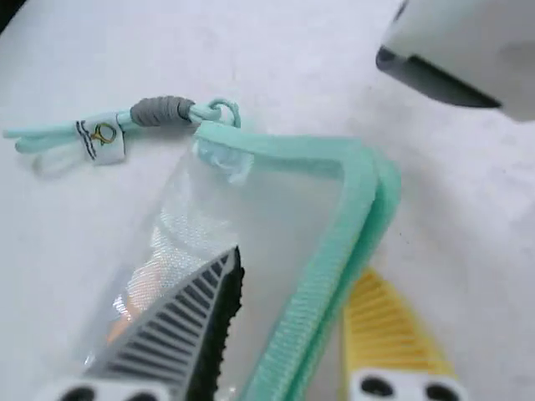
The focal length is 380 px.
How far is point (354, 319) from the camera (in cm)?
10.1
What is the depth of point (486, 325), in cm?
14.2
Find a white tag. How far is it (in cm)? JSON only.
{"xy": [101, 133], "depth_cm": 23.2}
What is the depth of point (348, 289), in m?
0.110
